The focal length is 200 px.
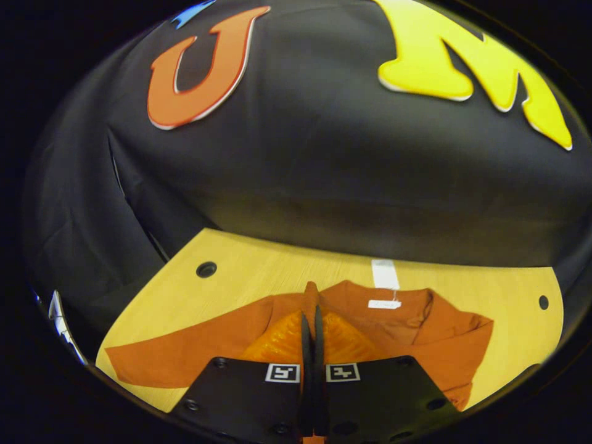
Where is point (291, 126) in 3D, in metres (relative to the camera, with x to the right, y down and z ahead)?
(-0.009, -0.149, 0.242)

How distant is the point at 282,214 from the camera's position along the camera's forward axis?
374 millimetres

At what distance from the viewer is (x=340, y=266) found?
402 millimetres

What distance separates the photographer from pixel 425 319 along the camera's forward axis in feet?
0.776

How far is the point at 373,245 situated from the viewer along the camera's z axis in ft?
1.204

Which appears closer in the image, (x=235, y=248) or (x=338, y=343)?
(x=338, y=343)

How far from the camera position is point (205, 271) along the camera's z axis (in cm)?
42.6

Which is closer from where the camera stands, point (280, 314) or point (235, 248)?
point (280, 314)

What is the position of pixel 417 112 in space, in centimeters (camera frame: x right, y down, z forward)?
(13.9, -15.0, 16.6)

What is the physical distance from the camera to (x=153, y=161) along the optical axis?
37.6cm

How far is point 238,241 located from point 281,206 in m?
0.220

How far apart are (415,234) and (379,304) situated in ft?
0.502

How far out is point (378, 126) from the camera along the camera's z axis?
0.198 m

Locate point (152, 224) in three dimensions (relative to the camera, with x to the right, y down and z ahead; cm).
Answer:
(-50.8, 0.7, 56.0)

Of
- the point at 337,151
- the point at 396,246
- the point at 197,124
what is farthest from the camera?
the point at 396,246

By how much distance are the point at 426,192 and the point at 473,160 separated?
0.091m

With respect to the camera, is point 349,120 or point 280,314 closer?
point 349,120

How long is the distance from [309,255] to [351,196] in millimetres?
210

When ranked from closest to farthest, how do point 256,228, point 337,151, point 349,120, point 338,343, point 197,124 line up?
1. point 338,343
2. point 349,120
3. point 337,151
4. point 197,124
5. point 256,228

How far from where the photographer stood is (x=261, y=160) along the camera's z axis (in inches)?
11.53

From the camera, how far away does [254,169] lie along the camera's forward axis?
0.310 m

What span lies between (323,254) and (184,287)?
0.342 metres

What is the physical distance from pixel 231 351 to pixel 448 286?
0.423 meters
